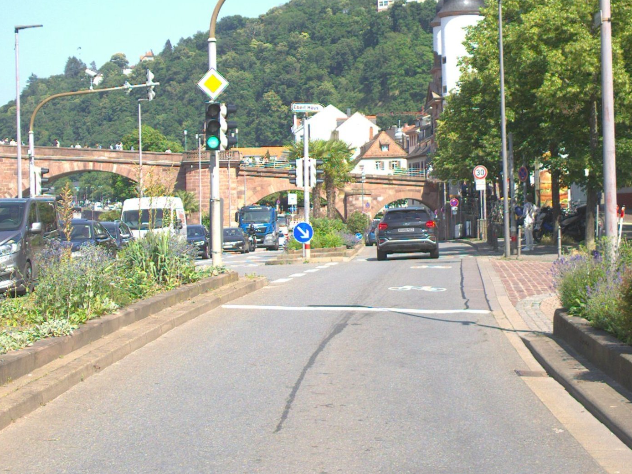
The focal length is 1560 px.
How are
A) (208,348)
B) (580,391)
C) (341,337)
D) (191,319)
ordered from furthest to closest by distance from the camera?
1. (191,319)
2. (341,337)
3. (208,348)
4. (580,391)

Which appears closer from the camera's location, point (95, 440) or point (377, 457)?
point (377, 457)

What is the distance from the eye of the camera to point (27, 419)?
410 inches

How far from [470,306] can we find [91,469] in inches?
539

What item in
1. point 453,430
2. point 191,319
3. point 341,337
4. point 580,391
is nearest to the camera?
point 453,430

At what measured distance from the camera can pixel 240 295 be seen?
23.1 meters

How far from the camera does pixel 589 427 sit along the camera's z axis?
35.1 feet

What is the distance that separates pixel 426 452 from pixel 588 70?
34.9 metres

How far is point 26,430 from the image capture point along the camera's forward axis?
10310mm

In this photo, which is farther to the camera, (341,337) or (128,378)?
(341,337)

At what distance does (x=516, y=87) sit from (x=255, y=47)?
17354 mm

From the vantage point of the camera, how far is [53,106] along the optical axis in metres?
48.1

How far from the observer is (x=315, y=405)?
1162 centimetres

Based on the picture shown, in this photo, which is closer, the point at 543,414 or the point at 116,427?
the point at 116,427

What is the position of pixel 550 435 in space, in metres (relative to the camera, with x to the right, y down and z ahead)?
(1.54, 1.29, 10.30)

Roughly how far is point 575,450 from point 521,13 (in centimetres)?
4293

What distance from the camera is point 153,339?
15.9 metres

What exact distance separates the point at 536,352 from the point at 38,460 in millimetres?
7763

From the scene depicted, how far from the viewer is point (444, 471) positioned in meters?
8.94

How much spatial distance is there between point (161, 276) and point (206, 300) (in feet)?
2.68

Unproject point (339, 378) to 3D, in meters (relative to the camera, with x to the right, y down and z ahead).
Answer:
(0.20, 1.19, 13.25)

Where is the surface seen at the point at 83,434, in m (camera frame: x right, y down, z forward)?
(-1.51, 1.27, 10.12)

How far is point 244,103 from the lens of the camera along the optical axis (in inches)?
1078
